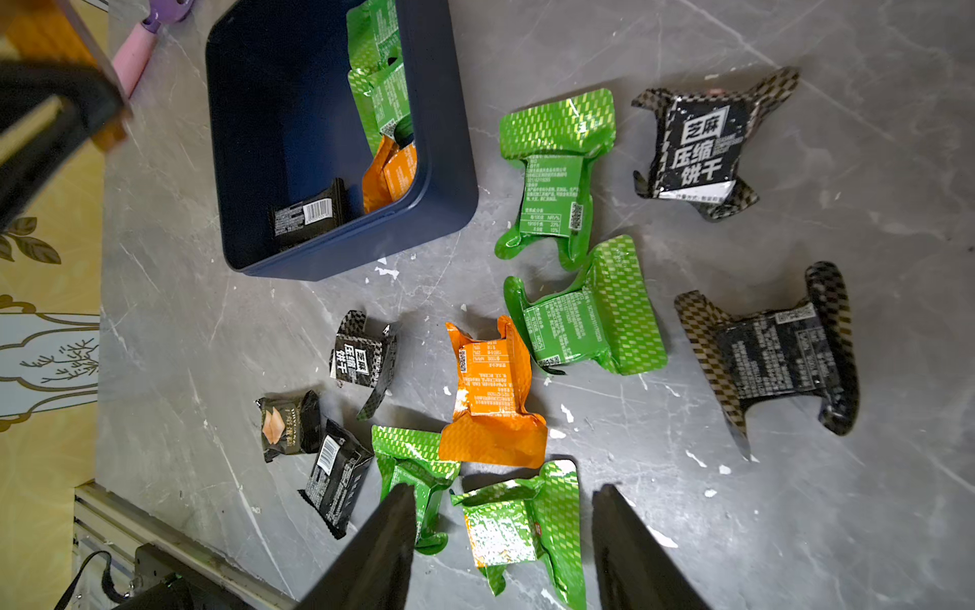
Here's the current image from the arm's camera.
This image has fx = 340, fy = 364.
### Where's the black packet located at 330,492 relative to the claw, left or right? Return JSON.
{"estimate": "left"}

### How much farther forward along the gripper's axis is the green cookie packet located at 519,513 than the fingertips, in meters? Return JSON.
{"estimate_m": 0.065}

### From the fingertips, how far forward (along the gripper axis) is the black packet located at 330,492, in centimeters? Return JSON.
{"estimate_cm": 11.1}

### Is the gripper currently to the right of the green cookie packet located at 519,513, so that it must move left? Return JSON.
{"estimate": false}

